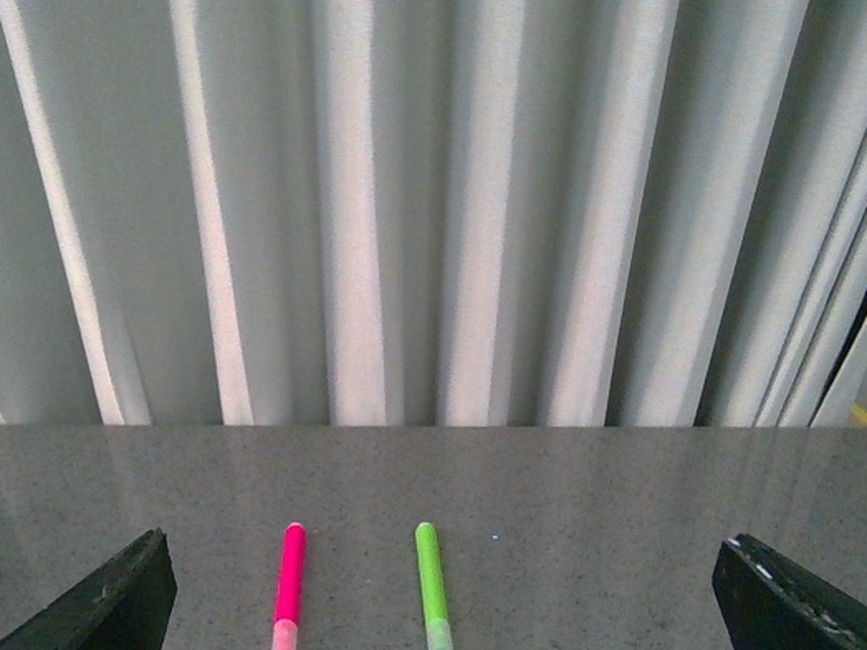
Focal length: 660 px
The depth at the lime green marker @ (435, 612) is 43.2 cm.
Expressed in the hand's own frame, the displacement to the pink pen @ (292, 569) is 7.1 cm left, 26.5 cm down and 27.0 cm forward.
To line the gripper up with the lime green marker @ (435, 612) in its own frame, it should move 2.8 cm right and 26.4 cm down.
